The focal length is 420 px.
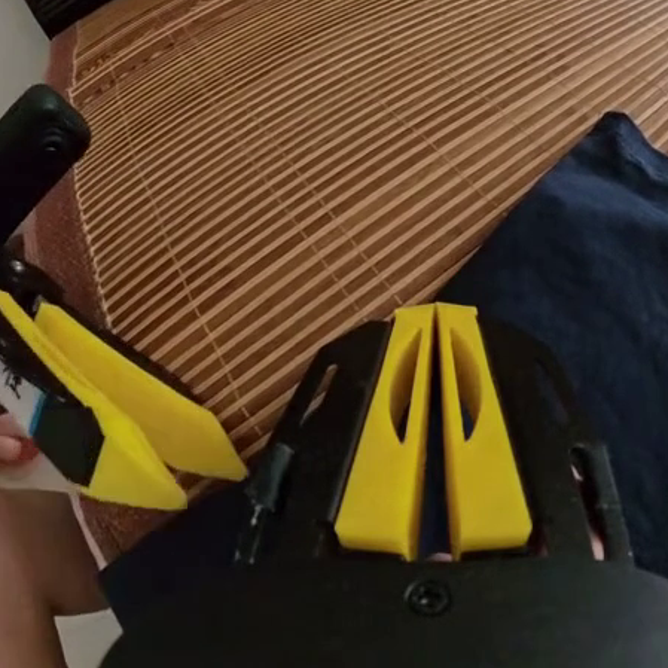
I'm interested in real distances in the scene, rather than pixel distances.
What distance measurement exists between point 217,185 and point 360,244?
12.6 centimetres

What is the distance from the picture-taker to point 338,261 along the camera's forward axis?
241 mm

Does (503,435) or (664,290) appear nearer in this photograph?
(503,435)

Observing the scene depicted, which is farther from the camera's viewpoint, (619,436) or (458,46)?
(458,46)

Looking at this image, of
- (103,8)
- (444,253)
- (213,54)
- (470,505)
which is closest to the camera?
(470,505)

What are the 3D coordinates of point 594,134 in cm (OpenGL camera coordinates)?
(17.0, 13.1, -21.7)

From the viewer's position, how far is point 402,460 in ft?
0.246

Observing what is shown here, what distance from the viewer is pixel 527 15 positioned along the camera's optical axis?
0.940 feet

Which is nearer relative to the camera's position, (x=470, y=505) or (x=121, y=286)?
(x=470, y=505)

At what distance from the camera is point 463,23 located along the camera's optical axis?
0.988ft

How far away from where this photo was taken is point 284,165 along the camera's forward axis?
0.926ft

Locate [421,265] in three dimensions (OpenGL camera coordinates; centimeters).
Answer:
(4.8, 3.8, -22.5)

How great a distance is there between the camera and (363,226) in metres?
0.245

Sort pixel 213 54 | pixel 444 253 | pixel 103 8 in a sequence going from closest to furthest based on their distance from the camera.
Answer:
1. pixel 444 253
2. pixel 213 54
3. pixel 103 8

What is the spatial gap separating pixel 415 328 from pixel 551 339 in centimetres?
11.3

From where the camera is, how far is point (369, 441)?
8.0 centimetres

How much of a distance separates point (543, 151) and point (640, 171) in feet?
0.219

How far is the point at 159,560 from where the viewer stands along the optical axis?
0.187m

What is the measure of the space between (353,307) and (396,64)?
0.222m

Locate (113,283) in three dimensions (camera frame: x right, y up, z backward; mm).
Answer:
(-159, 30, -283)

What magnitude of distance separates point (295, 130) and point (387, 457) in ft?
0.928

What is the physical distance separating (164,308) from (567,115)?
30.6 centimetres

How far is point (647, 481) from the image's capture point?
0.146m
